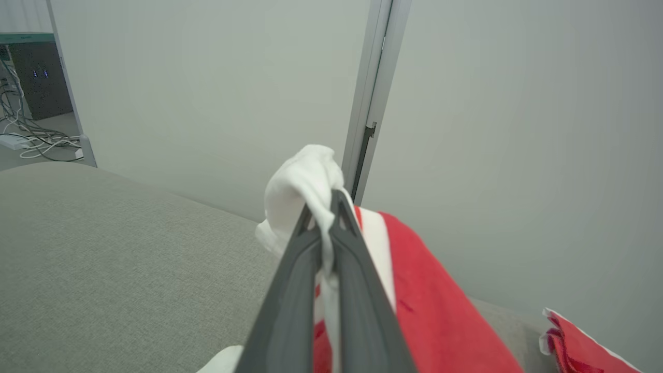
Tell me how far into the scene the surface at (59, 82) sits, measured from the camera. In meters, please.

1.488 m

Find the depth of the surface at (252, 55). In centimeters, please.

55.5 cm

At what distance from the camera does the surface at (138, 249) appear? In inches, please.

12.2 in

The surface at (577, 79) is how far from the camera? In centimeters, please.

38.8 cm

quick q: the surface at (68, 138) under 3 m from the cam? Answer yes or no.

Yes

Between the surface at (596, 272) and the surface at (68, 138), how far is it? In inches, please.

88.9 in

